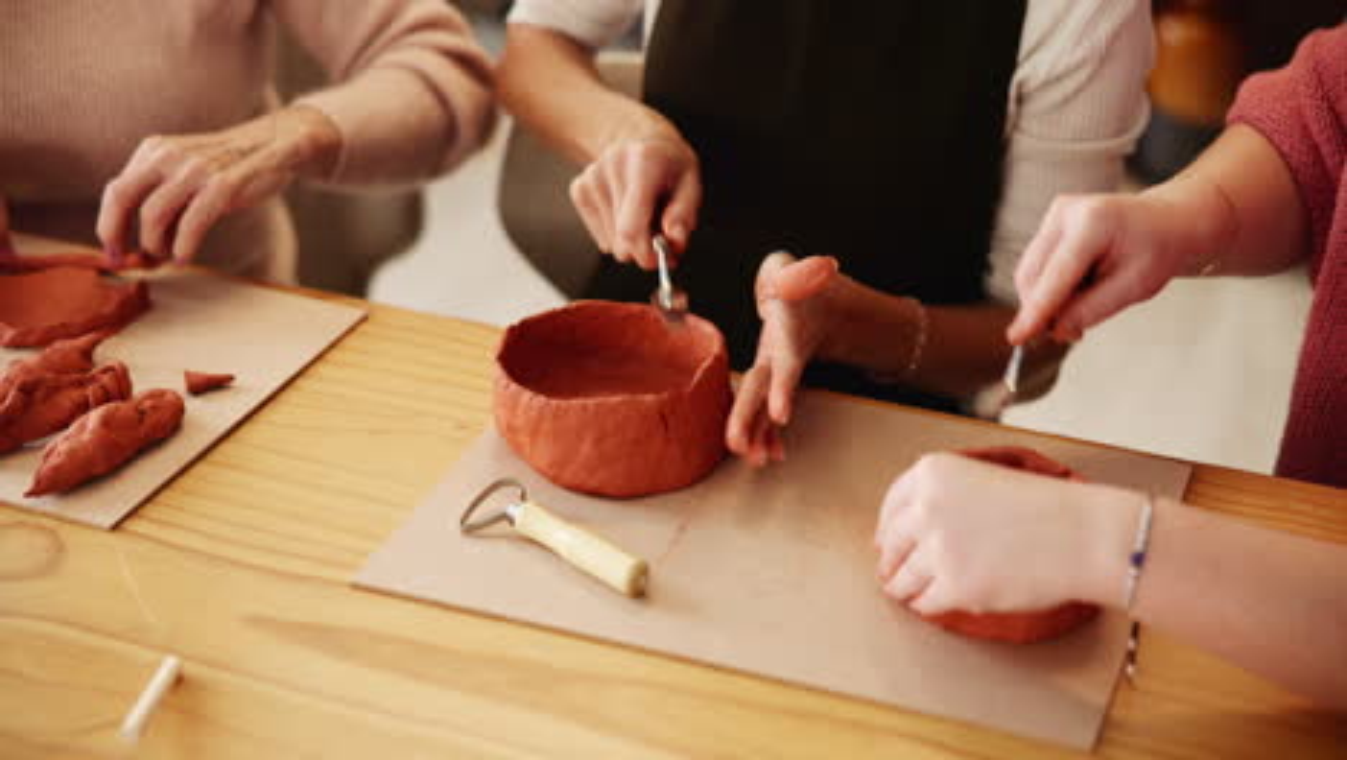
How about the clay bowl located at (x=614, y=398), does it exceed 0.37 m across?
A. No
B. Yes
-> A
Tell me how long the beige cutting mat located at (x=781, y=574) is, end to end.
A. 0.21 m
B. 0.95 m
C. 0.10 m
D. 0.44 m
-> D
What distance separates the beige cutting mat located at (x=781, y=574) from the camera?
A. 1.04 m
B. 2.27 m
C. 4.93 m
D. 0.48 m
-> A
